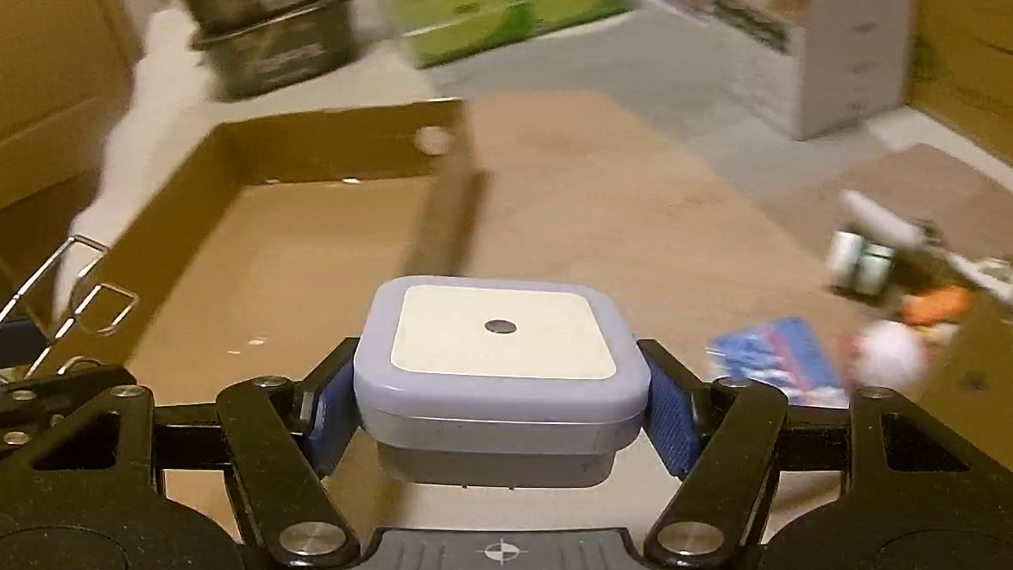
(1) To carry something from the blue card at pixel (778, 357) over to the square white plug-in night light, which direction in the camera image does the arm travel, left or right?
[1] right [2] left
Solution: 2
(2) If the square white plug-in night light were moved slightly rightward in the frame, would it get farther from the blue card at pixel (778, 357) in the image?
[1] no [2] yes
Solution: 1
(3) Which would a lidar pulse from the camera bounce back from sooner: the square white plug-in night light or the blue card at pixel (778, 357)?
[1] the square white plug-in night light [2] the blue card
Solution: 1
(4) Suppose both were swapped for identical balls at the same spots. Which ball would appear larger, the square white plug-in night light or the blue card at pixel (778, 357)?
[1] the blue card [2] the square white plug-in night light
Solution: 2
